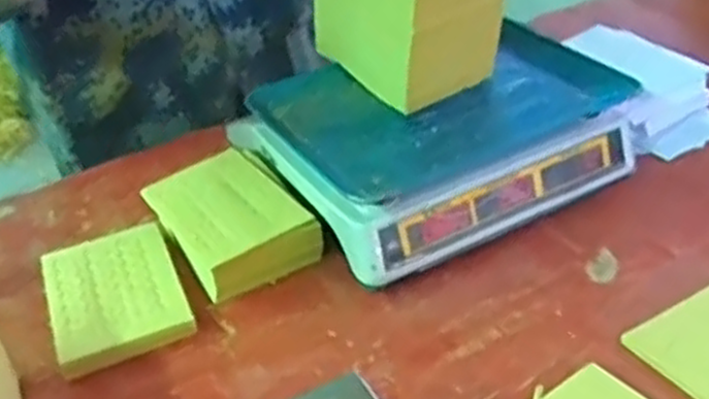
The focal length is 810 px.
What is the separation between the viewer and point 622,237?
753 mm

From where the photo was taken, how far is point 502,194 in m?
0.736

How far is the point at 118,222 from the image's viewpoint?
84.0 cm

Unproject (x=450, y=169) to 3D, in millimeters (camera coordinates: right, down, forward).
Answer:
(85, -27, 720)

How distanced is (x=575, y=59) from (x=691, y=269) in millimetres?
232

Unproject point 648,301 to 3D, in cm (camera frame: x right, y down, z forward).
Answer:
(25.2, 8.8, 70.5)

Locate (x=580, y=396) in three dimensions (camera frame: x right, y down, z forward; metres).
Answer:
(0.164, 0.143, 0.597)

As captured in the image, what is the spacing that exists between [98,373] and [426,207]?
310 mm

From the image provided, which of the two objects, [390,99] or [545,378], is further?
[390,99]

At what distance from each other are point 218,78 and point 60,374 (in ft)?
1.477

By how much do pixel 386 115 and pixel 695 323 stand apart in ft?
1.065

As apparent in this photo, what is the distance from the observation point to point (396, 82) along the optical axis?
0.772 metres

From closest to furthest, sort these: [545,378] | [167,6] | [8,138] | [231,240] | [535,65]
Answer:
[545,378]
[231,240]
[535,65]
[167,6]
[8,138]

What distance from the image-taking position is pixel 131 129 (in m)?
0.993

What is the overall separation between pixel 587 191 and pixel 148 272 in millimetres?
427

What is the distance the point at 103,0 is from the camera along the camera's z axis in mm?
897

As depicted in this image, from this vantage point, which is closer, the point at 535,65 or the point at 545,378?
the point at 545,378

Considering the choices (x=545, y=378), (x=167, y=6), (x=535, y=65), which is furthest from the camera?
(x=167, y=6)

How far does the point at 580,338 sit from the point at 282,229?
0.273 metres

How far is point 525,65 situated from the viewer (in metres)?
0.820

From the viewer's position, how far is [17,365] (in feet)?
2.233

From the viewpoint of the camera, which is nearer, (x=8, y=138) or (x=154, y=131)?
(x=154, y=131)

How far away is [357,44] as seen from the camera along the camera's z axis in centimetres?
79.3
